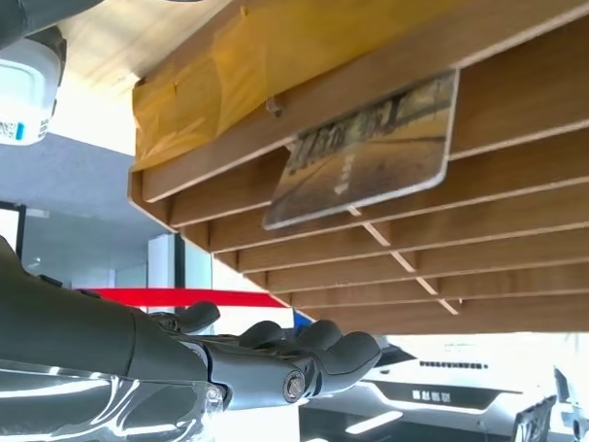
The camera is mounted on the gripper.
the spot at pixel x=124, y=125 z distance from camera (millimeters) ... 266
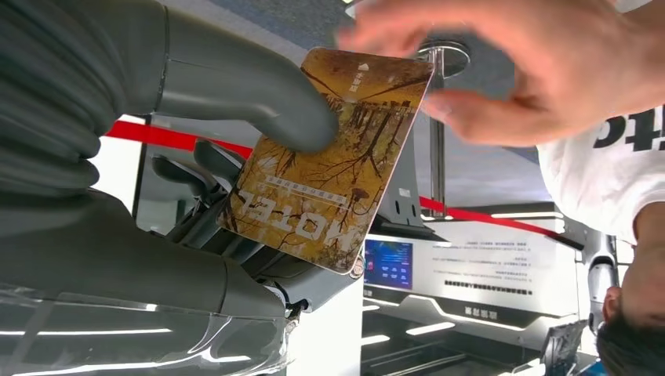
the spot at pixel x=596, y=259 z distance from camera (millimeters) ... 1438
